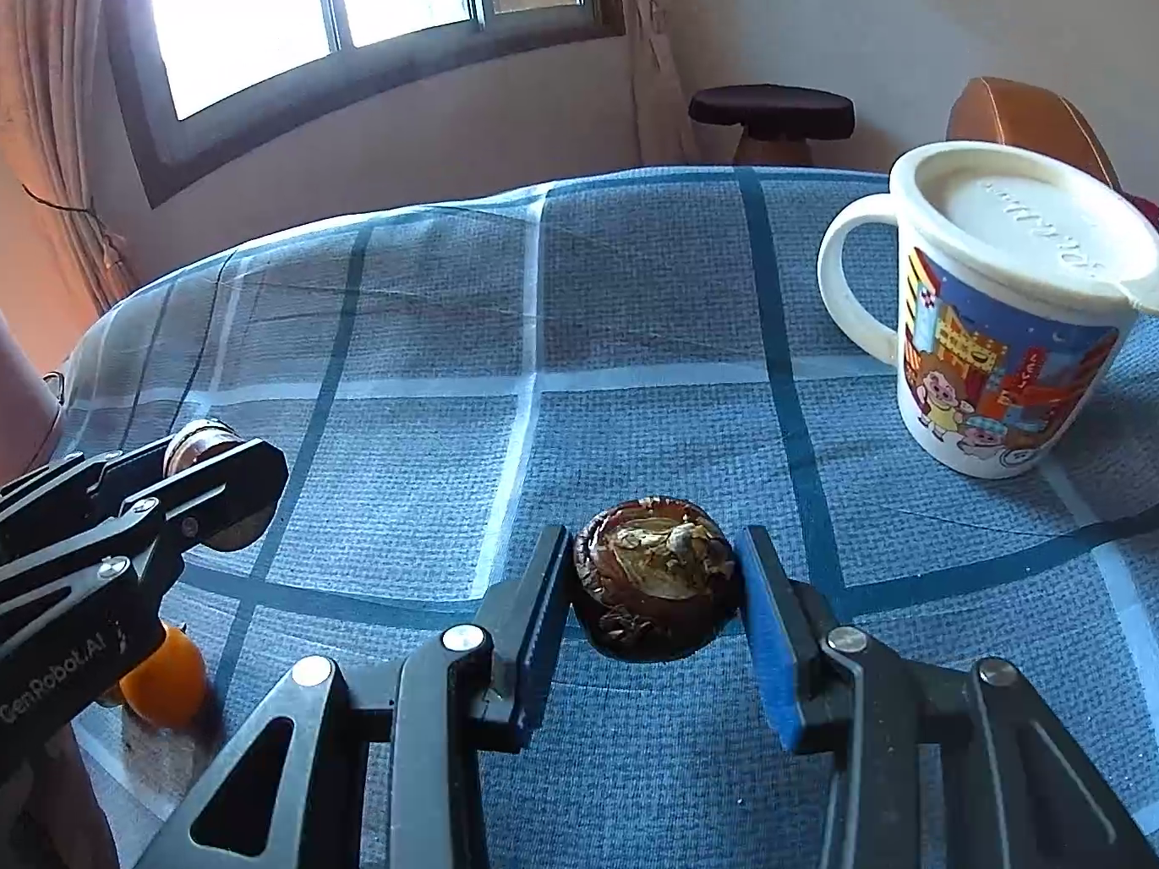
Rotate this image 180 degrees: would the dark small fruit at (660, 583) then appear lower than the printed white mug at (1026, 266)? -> no
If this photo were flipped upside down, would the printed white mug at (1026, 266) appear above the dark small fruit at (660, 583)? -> no
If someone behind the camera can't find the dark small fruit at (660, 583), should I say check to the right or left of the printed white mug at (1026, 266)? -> left
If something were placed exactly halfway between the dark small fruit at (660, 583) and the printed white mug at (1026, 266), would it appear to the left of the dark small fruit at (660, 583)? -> no
